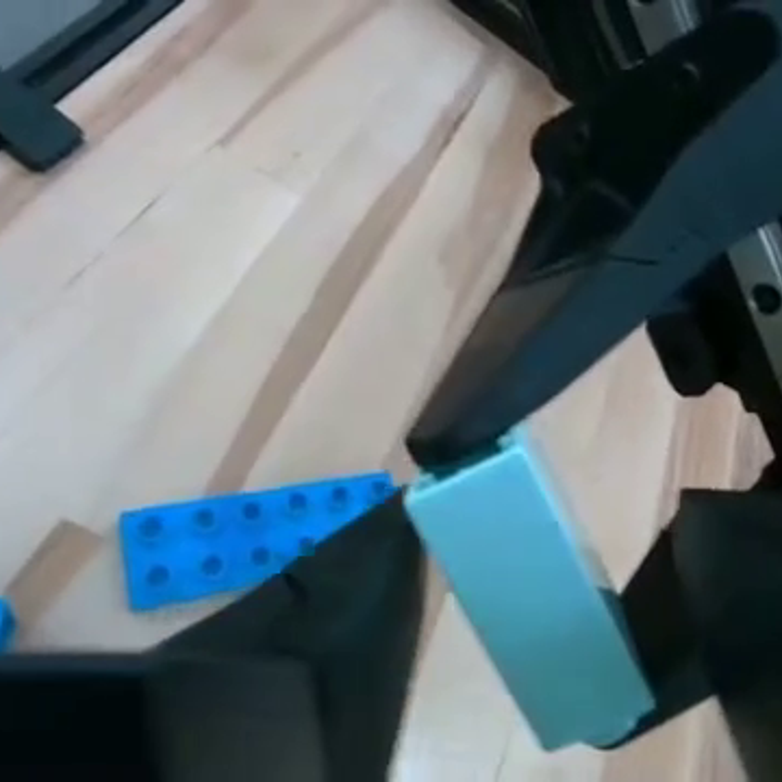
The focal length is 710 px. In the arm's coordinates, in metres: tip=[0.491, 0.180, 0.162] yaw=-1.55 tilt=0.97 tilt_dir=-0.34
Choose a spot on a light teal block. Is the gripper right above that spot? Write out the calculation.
Light teal block: at (533, 587)
Where the gripper would land: (287, 671)
Error right in the picture ≈ -0.012 m (measured parallel to the ground, though from here the point appears right of the landing spot)
Error up in the picture ≈ -0.016 m (measured parallel to the ground, though from here the point appears above the landing spot)
Picture right, in the arm's axes = (cos(yaw), sin(yaw)) = (cos(-1.55), sin(-1.55)) = (0.021, -1.000)
Picture up, in the arm's axes = (-sin(yaw), cos(yaw)) = (1.000, 0.021)
Move = error right * picture right + error up * picture up = -0.012 * (0.021, -1.000) + (-0.016) * (1.000, 0.021) = (-0.016, 0.012) m
New position = tip + move = (0.491, 0.180) + (-0.016, 0.012) = (0.475, 0.192) m
Distance to move = sqrt((-0.016)^2 + 0.012^2) = 0.02000 m
Lined up (within 0.02 m)? 0.02000 >= 0.02, so no
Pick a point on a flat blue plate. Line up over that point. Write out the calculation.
Flat blue plate: at (240, 539)
Where the gripper would land: (287, 671)
Error right in the picture ≈ -0.025 m
Error up in the picture ≈ 0.039 m
Picture right, in the arm's axes = (cos(yaw), sin(yaw)) = (cos(-1.55), sin(-1.55)) = (0.021, -1.000)
Picture up, in the arm's axes = (-sin(yaw), cos(yaw)) = (1.000, 0.021)
Move = error right * picture right + error up * picture up = -0.025 * (0.021, -1.000) + 0.039 * (1.000, 0.021) = (0.038, 0.026) m
New position = tip + move = (0.491, 0.180) + (0.038, 0.026) = (0.529, 0.206) m
Distance to move = sqrt(0.038^2 + 0.026^2) = 0.046 m
Lined up already (within 0.02 m)? 0.046 >= 0.02, so no
